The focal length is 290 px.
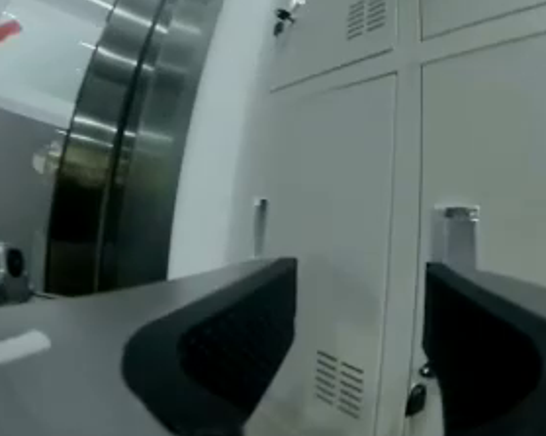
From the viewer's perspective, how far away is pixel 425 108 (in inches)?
9.41

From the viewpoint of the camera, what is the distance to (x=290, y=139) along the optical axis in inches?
16.18

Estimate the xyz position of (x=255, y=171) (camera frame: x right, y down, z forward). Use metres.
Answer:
(-0.029, -0.073, 0.479)

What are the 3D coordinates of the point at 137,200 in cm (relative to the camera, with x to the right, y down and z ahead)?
(-18.8, -1.7, 42.7)

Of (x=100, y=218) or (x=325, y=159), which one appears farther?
(x=100, y=218)

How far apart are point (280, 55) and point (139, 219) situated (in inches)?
13.24

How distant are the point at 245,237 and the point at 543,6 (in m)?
0.48

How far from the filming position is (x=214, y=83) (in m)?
0.47

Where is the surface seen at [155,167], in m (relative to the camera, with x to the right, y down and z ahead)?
(-0.170, -0.065, 0.433)

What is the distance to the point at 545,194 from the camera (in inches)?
6.20

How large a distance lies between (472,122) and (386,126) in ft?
0.31

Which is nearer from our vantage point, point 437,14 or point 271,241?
point 437,14

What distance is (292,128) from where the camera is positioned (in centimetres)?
41.1

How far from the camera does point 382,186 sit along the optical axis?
282mm

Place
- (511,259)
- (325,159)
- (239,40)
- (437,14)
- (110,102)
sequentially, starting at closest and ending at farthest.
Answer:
(511,259) < (437,14) < (325,159) < (239,40) < (110,102)

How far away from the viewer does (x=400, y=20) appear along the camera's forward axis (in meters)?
0.26

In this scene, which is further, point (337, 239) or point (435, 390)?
point (337, 239)

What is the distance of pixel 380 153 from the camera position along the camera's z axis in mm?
284

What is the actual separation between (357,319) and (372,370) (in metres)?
0.05

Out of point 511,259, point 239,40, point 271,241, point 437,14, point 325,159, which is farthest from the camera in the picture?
point 239,40

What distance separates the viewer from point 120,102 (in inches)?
22.67

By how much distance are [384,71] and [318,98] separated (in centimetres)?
11.0

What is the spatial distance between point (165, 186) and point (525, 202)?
0.44 meters
